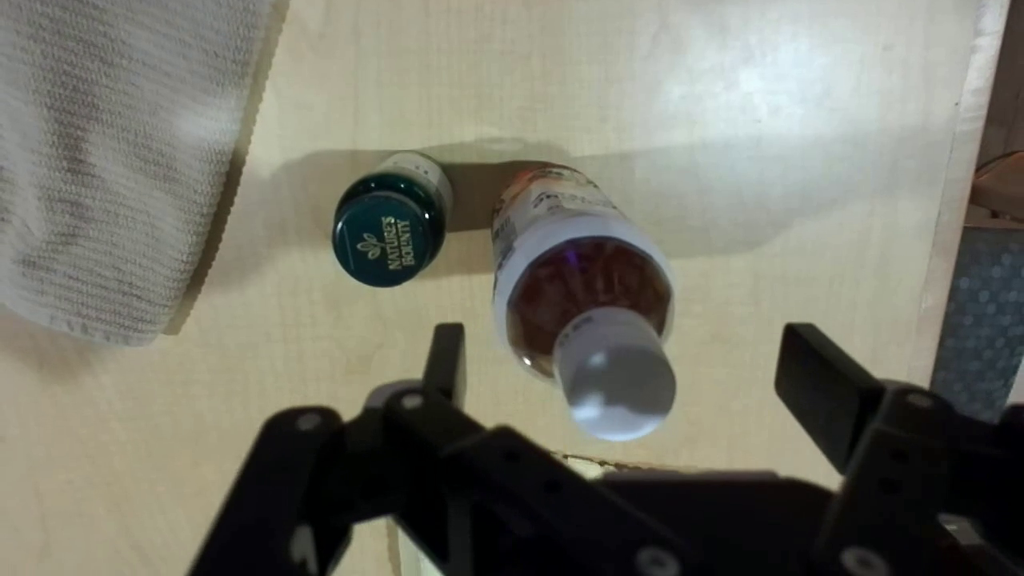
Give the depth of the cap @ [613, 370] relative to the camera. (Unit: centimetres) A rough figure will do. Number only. 16
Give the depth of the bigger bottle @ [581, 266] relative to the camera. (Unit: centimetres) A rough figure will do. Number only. 19
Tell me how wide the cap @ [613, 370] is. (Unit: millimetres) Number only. 29
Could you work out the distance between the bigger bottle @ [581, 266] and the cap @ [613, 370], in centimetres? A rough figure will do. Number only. 5
